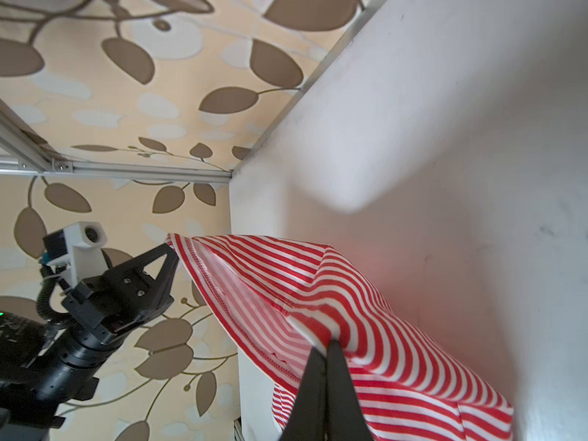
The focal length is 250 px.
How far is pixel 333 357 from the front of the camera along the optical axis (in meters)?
0.082

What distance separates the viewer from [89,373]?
320 mm

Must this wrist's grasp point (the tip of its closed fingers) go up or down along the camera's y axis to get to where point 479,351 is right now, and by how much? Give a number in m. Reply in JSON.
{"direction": "down", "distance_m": 0.035}

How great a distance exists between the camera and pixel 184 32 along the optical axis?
304 millimetres

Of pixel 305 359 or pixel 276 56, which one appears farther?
pixel 276 56

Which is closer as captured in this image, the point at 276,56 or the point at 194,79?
the point at 276,56

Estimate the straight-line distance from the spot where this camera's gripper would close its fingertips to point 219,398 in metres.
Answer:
0.893

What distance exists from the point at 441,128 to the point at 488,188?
5.5 cm

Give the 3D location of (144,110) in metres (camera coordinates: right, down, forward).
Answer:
(-0.258, -0.181, 0.467)

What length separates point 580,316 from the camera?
10.8 cm

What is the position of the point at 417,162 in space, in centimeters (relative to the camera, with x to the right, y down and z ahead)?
(10.3, -4.5, 19.1)

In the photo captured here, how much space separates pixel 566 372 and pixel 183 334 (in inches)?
33.75

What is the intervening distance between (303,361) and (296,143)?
32.8 cm

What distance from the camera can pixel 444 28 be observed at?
0.167 meters

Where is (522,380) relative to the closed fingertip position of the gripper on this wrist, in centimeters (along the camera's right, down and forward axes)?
(12.4, 4.1, 3.7)

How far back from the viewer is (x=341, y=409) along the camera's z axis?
63mm

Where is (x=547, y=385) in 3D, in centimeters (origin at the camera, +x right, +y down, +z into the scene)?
(14.1, 8.7, 12.2)

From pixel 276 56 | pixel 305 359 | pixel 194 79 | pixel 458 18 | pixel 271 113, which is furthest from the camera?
pixel 271 113

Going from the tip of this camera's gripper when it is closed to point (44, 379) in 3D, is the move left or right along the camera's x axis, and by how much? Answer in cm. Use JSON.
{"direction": "left", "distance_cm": 27.8}

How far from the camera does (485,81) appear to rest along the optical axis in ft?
0.471

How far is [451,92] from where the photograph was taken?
0.164 m

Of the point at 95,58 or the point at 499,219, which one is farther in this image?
the point at 95,58

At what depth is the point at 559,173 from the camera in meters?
0.113

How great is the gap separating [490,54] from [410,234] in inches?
5.04

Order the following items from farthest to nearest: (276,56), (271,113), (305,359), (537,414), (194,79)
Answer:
1. (271,113)
2. (194,79)
3. (276,56)
4. (537,414)
5. (305,359)

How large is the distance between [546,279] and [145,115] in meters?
0.585

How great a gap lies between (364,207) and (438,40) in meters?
0.145
